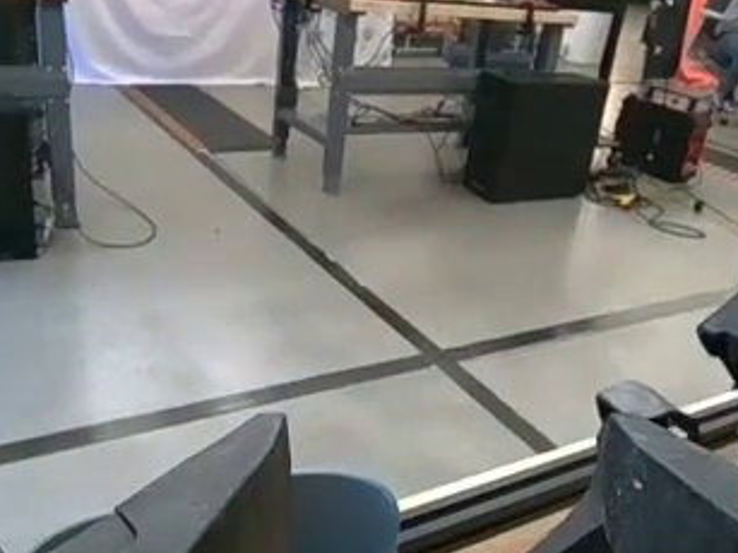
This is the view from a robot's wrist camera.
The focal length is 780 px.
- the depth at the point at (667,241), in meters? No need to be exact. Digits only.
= 3.51
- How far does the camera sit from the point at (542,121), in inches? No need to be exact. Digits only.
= 149
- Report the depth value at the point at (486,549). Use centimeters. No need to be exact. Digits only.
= 39
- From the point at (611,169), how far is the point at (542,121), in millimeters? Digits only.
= 713
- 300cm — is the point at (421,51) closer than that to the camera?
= Nope
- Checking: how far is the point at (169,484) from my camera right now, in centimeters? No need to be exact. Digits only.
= 8
